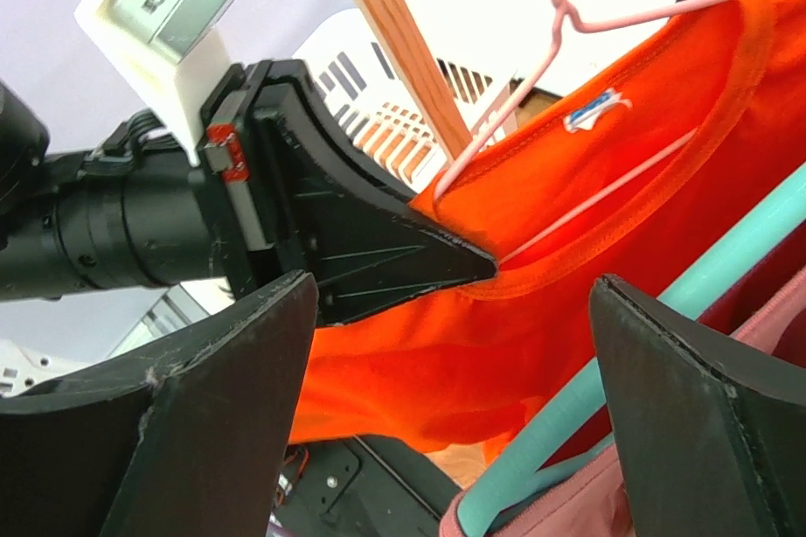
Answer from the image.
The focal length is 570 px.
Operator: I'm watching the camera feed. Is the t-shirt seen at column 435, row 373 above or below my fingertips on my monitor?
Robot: below
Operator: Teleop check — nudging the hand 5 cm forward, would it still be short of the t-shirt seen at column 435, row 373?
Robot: no
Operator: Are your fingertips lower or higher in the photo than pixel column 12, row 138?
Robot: lower
